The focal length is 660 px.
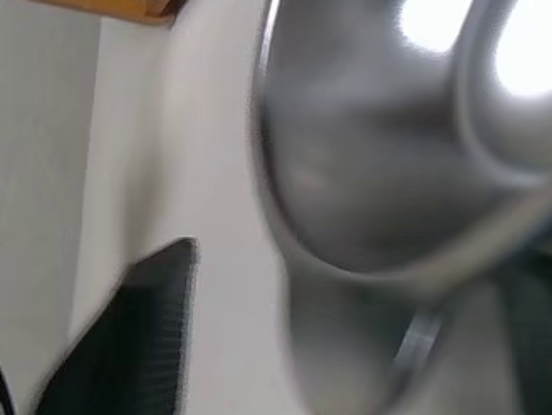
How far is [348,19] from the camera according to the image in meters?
0.167

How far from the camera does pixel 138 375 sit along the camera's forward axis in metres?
0.078

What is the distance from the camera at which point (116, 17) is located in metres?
0.424

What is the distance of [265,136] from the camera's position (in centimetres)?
18.0

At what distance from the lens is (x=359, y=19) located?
0.166 m

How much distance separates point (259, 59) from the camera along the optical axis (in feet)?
0.614

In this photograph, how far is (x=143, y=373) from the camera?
0.258ft
